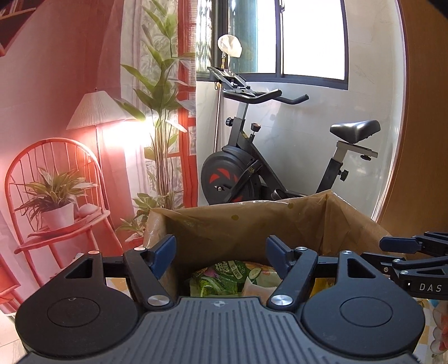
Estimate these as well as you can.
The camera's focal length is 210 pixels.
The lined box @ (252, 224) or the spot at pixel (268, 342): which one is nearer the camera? The spot at pixel (268, 342)
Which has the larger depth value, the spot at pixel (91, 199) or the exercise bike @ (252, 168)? The exercise bike @ (252, 168)
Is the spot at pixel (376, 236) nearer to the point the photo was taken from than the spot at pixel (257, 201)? Yep
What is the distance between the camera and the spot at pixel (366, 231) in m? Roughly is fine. About 0.24 m
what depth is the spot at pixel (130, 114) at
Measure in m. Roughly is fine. About 0.72 m
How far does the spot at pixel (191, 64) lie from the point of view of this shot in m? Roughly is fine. About 0.84 m
